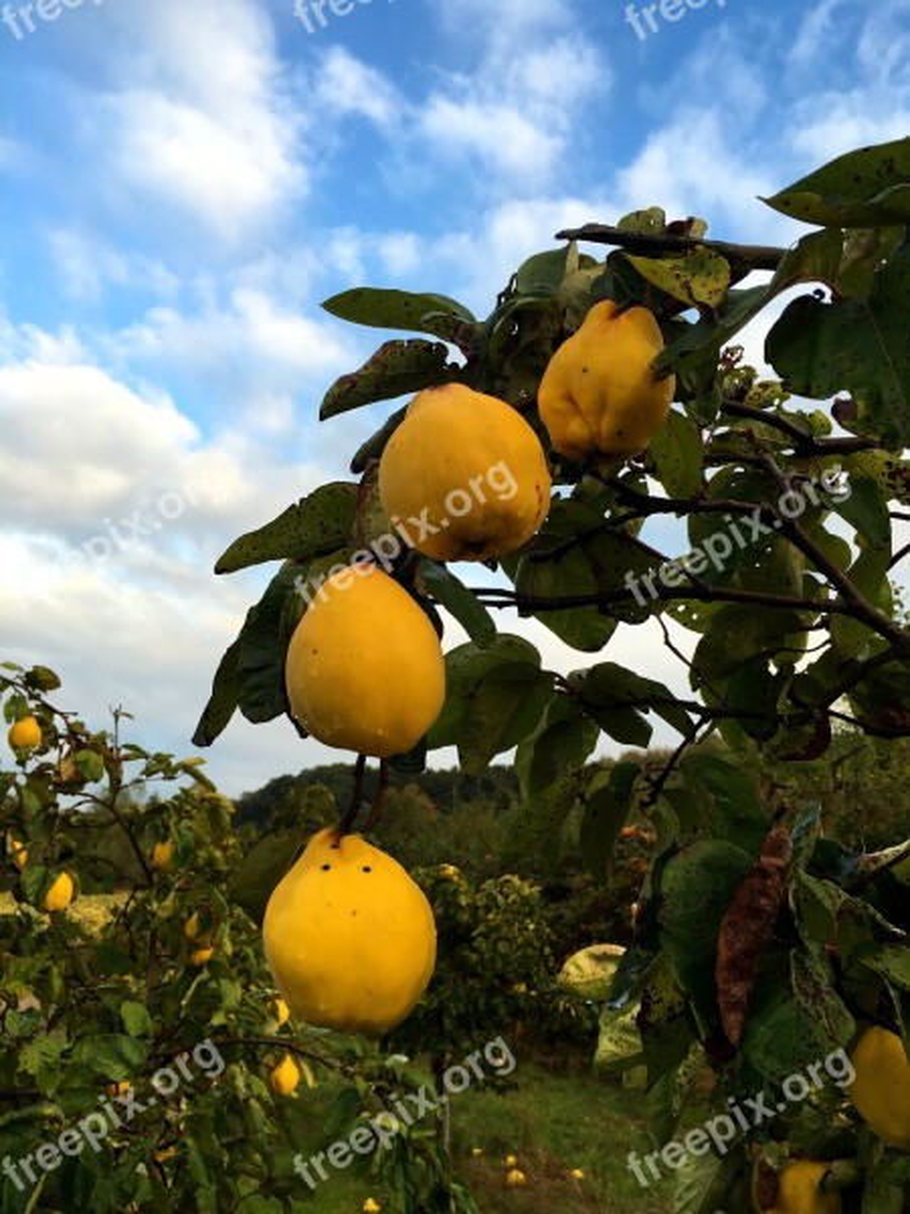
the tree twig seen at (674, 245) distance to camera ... 0.79 metres
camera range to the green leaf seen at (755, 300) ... 0.72 metres
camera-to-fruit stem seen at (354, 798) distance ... 0.75 metres
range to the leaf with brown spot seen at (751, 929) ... 0.75 metres
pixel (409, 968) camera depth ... 0.75 metres
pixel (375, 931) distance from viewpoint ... 0.74 metres
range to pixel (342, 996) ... 0.73 metres
